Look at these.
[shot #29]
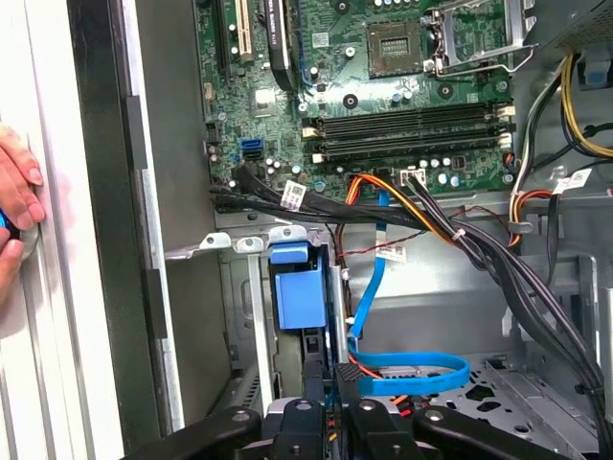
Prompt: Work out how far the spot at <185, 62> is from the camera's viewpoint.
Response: 27.8 cm

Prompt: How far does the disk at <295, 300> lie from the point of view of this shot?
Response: 17.6 cm

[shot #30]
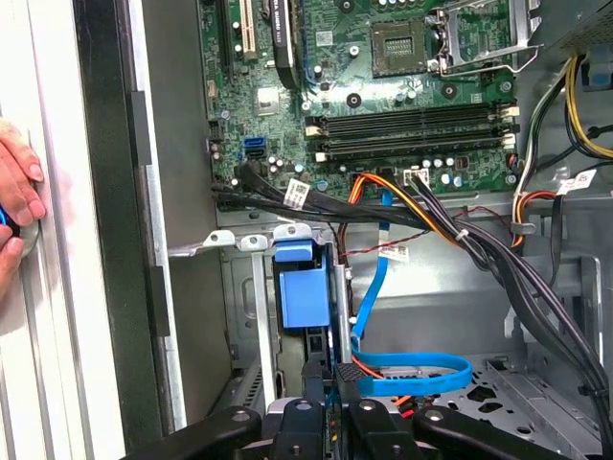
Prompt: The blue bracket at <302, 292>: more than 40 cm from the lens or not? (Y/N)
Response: N

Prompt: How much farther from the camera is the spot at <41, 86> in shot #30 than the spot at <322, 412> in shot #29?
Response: 23.2 cm

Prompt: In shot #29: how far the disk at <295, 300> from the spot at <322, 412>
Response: 6.9 cm

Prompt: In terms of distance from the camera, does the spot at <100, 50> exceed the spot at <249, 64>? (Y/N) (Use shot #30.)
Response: N

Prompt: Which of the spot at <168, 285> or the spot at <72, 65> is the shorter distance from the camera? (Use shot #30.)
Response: the spot at <168, 285>

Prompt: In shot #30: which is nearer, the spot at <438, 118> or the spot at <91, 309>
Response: the spot at <438, 118>

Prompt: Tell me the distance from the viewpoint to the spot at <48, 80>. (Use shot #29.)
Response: 34.4 cm

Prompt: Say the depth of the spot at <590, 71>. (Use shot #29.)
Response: 29.9 cm

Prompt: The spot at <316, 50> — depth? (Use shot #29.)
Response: 30.6 cm

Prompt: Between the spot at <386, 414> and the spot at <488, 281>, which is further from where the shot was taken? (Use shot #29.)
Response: the spot at <488, 281>

